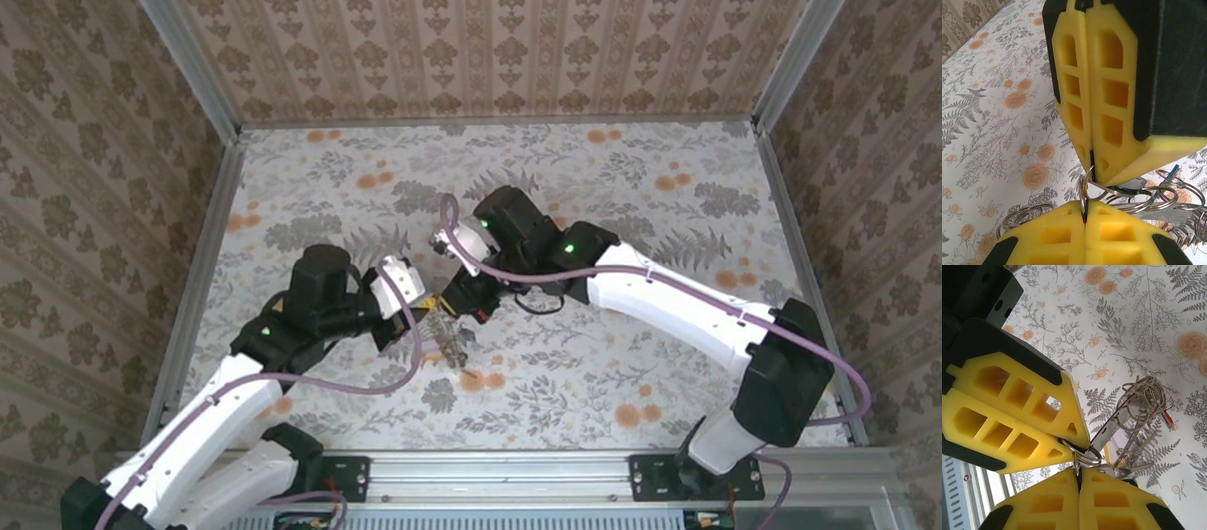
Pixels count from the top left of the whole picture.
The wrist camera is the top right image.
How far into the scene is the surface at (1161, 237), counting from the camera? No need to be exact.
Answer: about 6 centimeters
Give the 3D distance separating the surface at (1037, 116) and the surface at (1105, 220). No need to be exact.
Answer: about 33 centimeters
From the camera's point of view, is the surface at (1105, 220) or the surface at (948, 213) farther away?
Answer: the surface at (948, 213)
